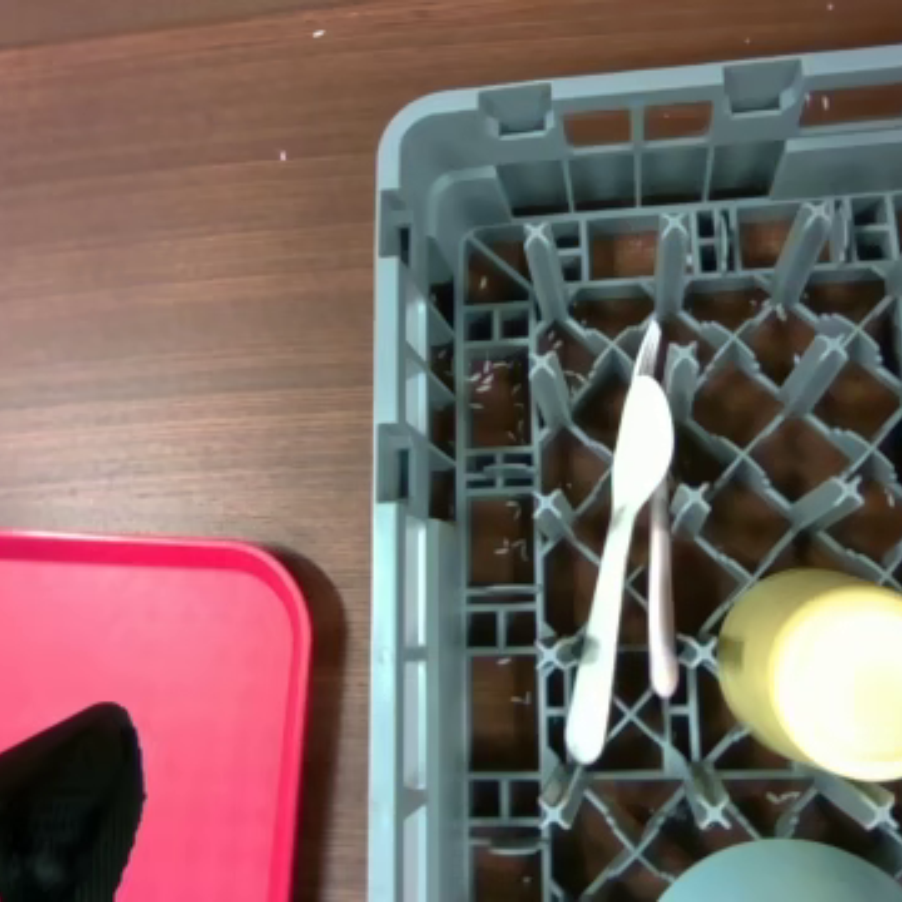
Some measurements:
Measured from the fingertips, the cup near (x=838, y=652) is 6.9 inches away.
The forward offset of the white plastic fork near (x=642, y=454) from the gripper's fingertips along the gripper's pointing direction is 8.8 inches.
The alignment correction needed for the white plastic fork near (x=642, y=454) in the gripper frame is 1.8 inches right and 2.6 inches down.
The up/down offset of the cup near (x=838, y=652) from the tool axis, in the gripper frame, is 3.3 inches down.
